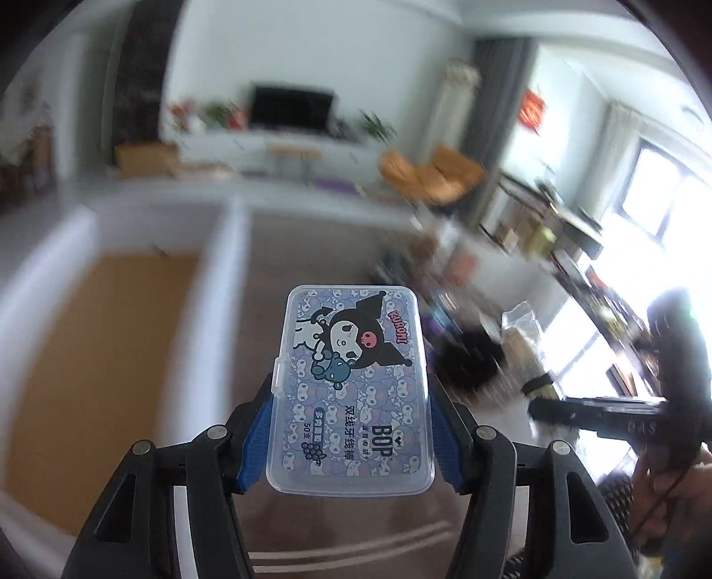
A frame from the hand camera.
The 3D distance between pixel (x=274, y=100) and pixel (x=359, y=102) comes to nine hundred sixteen millimetres.
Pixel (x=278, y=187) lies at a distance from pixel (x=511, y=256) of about two thousand one hundred forty-three millimetres.
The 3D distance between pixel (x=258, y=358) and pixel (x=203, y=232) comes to two hundred eight millimetres.
